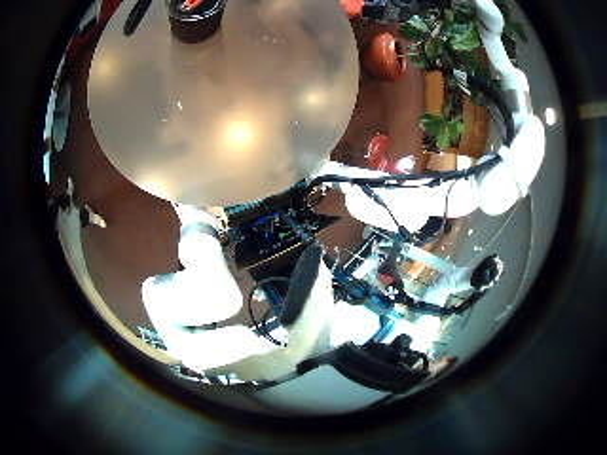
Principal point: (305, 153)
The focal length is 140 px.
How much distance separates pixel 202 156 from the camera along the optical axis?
27.5 cm

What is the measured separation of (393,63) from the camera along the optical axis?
1348 mm

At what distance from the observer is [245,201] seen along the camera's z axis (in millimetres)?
356

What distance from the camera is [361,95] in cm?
179.9

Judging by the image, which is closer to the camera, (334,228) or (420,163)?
(334,228)

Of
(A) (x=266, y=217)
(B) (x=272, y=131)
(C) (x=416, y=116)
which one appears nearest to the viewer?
(B) (x=272, y=131)

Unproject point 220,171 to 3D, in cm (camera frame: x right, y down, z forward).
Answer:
(-20.0, 4.0, 30.6)

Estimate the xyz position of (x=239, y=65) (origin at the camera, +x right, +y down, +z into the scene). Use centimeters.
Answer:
(-15.5, -21.0, 28.4)

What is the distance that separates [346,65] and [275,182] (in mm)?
497

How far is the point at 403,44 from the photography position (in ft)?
7.994

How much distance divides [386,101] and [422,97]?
11.371 ft

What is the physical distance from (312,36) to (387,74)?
5.362ft

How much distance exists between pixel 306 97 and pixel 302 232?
0.375 meters

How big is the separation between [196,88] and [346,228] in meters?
2.617

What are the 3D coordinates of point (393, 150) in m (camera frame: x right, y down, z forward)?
(1.908, -0.083, 2.827)

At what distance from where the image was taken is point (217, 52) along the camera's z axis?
245 mm

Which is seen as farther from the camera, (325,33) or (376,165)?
(376,165)

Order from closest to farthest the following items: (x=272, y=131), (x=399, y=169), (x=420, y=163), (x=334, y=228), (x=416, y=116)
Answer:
(x=272, y=131) → (x=399, y=169) → (x=334, y=228) → (x=416, y=116) → (x=420, y=163)

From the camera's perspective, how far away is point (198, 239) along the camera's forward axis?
0.201 m

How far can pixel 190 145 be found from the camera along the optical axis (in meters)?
0.256

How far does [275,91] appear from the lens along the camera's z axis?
353 mm

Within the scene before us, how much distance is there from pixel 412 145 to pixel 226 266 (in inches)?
198.25

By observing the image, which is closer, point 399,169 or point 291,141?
point 291,141
